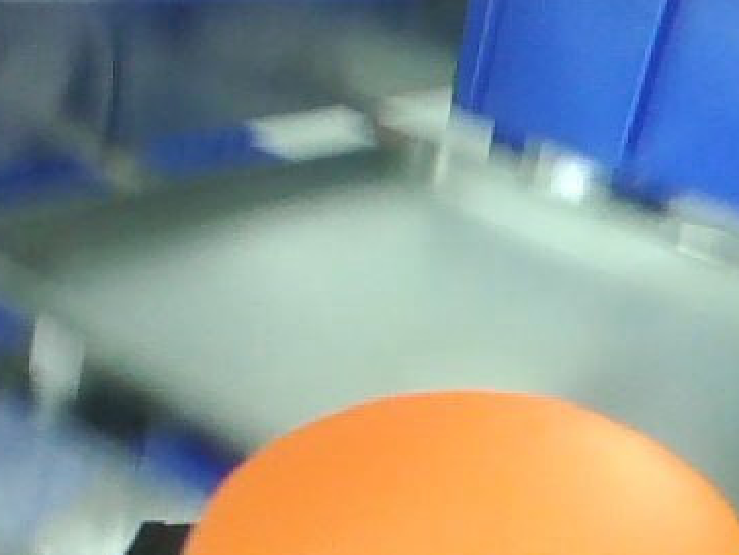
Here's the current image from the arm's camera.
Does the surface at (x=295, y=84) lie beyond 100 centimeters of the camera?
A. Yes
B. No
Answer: B
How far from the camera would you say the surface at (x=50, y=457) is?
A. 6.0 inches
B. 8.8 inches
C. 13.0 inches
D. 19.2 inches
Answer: C
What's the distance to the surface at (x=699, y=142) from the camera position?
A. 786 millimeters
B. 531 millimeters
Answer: B
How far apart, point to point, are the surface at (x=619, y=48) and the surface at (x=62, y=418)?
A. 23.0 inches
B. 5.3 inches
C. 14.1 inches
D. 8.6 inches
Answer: C
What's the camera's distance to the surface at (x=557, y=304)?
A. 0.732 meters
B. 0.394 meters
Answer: B
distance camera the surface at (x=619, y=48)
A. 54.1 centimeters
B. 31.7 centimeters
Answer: A
